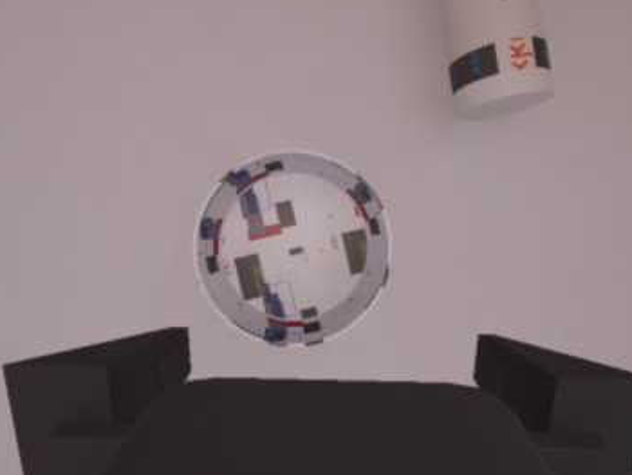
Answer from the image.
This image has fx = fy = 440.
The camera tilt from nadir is 2°.
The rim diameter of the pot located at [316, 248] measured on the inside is 120 millimeters.
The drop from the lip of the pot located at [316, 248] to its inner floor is 48 millimeters.
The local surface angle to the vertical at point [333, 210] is 90°.
